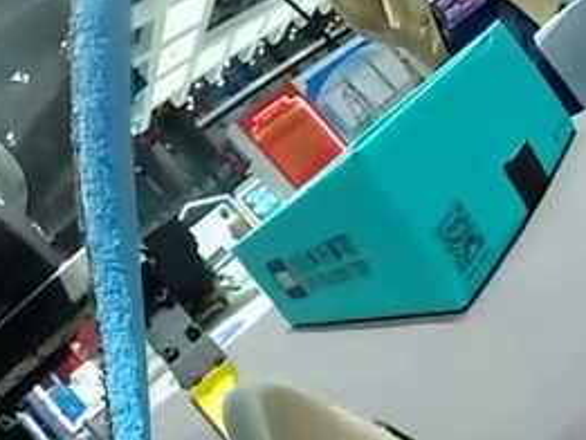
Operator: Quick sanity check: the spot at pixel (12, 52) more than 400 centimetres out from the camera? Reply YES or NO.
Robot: YES
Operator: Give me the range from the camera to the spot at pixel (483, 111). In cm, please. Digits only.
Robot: 40.0
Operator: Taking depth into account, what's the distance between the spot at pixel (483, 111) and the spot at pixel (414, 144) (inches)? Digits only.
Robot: 4.1
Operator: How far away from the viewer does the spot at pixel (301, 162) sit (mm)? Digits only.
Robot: 8027
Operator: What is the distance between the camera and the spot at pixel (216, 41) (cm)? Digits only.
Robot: 841.4
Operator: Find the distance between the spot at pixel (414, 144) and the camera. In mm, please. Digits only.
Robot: 354
